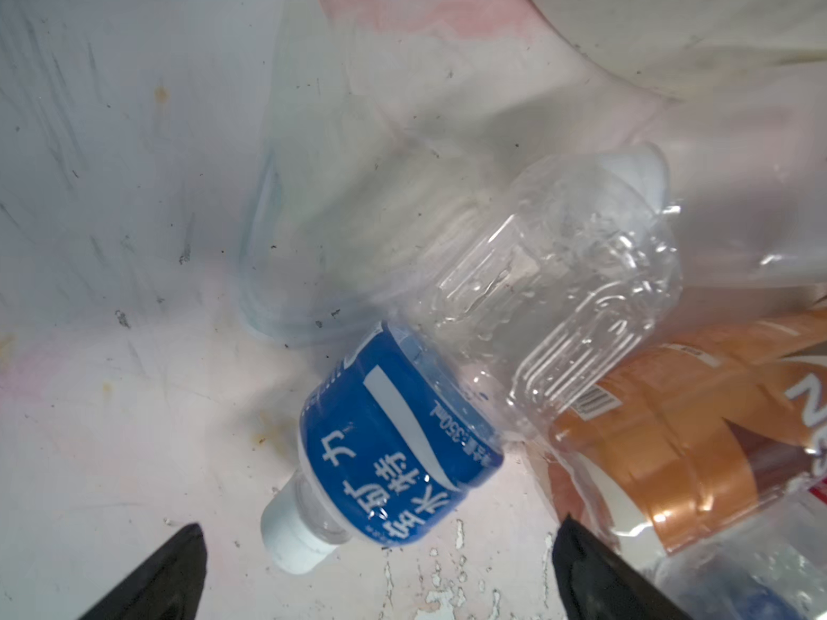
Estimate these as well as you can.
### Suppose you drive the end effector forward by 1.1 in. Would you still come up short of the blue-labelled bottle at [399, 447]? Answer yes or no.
No.

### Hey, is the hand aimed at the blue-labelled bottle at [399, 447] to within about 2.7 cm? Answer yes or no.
Yes.

